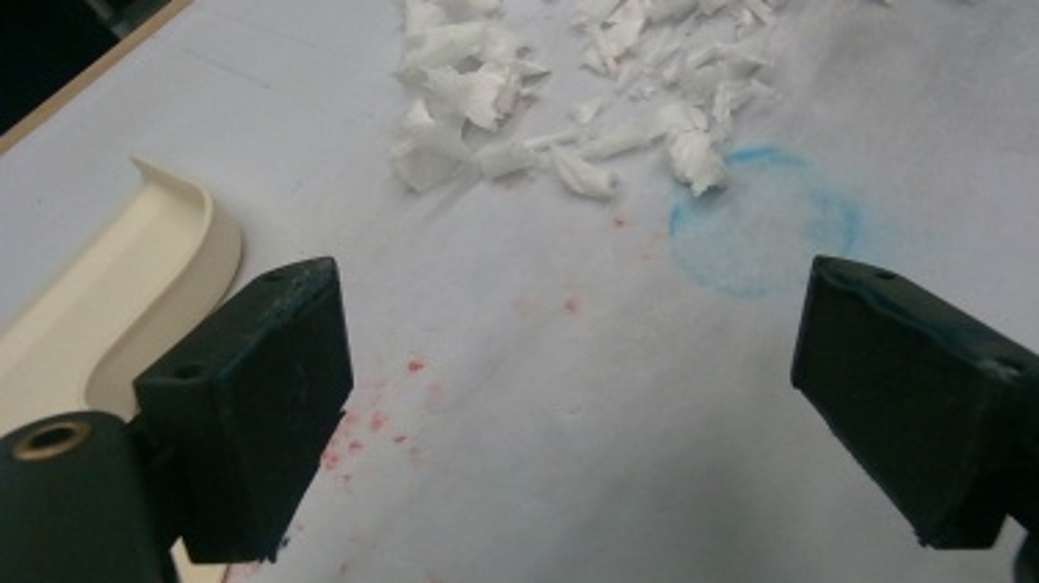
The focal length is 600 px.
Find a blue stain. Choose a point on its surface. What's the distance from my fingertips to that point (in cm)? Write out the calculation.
Where the fingertips would meet: pixel (568, 306), depth ≈ 10.8 cm
Blue stain: pixel (750, 230), depth ≈ 15.4 cm
Forward = object depth − fingertip depth = 15.4 − 10.8 = 4.6 cm
Right of the fingertips ≈ 4.9 cm
Down from the fingertips ≈ -2.1 cm
Straight-line distance = √(forward² + right² + down²) = √(4.6² + 4.9² + (-2.1)²) = 7.0 cm
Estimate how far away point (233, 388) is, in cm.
7.0
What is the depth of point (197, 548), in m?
0.075
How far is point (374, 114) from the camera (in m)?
0.237
